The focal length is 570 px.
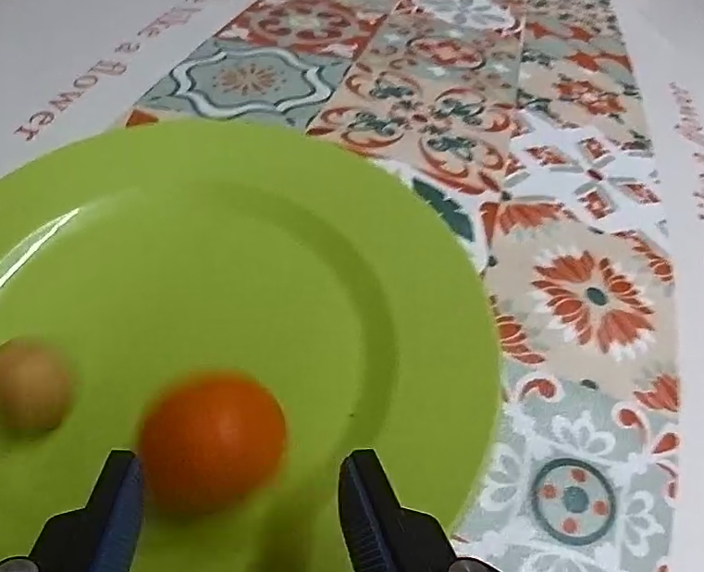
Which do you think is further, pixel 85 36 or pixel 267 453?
pixel 85 36

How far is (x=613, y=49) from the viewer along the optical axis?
1.349 ft

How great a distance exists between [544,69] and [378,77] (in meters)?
0.126

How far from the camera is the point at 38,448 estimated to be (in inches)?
6.01

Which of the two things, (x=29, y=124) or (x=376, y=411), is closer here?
(x=376, y=411)

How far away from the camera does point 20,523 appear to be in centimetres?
13.2

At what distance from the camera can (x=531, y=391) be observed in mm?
193

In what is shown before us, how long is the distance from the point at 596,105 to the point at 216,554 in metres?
0.336

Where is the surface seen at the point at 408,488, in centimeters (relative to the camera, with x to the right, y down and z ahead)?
(1.7, 5.4, 14.9)

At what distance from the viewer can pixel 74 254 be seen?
20.5 centimetres

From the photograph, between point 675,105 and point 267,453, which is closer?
point 267,453

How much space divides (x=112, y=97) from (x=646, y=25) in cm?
49.6

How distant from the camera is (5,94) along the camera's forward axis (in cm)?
29.4

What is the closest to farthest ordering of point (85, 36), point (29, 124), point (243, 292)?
point (243, 292) → point (29, 124) → point (85, 36)

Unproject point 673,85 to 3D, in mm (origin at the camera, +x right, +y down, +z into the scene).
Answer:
(265, -158, 385)

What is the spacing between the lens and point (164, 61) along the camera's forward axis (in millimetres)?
322

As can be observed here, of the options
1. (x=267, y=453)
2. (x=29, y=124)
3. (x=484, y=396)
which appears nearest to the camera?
(x=267, y=453)

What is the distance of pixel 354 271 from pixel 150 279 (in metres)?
0.075

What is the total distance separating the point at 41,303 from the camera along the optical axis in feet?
0.618

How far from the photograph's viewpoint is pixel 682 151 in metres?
0.319

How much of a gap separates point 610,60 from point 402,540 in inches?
16.71

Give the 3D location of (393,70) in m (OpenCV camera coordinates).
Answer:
(0.029, -0.130, 0.330)

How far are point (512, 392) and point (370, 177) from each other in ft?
0.325
